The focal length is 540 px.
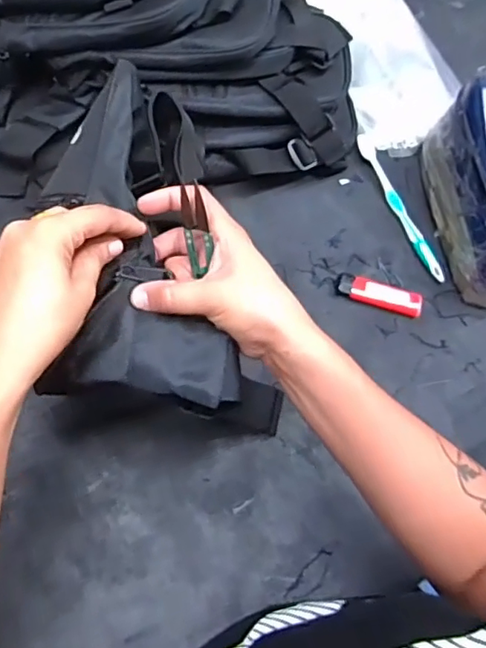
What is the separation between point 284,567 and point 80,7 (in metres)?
0.515

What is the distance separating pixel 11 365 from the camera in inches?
11.20

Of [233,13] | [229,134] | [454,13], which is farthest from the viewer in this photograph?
[454,13]

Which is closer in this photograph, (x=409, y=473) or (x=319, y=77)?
(x=409, y=473)

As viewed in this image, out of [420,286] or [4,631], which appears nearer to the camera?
[4,631]

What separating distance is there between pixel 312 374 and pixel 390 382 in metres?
0.210

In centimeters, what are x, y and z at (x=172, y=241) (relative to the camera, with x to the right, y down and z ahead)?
(-5.3, -6.2, 39.2)

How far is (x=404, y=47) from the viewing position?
630mm

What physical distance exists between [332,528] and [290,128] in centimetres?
37.2

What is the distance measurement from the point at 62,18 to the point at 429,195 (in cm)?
41.7

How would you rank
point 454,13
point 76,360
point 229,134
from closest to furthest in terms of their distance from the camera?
point 76,360 → point 229,134 → point 454,13

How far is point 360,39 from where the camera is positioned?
635mm

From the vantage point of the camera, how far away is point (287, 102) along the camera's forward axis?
53.2 centimetres

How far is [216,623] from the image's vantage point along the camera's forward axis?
0.440 metres

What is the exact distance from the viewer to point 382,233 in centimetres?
58.3

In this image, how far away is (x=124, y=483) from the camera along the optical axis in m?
0.465

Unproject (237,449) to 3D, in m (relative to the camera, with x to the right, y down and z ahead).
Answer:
(-0.007, 0.107, 0.489)

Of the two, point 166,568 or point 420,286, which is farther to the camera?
point 420,286

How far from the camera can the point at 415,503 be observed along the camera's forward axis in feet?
1.216

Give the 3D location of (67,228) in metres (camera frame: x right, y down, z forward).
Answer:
(-0.100, -0.055, 0.297)

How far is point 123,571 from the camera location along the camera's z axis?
1.456ft

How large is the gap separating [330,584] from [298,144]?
1.303ft

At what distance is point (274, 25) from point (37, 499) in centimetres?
47.5
